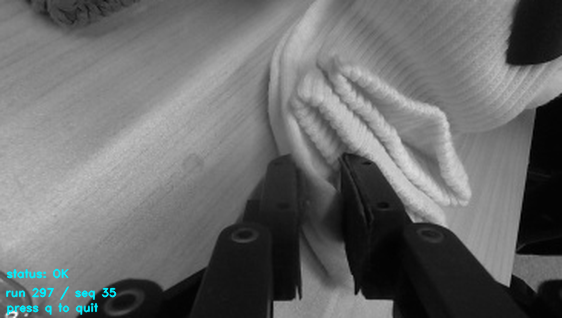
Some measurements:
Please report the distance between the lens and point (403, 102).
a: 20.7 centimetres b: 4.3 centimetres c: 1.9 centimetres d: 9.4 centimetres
d

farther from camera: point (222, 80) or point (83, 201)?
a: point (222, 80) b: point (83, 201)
a

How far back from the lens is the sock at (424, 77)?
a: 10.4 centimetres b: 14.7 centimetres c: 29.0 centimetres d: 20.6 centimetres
a

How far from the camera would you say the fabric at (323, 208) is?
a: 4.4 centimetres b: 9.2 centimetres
b

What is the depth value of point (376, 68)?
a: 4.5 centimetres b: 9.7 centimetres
b

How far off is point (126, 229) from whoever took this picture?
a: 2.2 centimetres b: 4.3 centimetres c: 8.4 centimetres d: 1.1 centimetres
c

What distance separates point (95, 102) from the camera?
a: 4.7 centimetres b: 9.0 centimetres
b

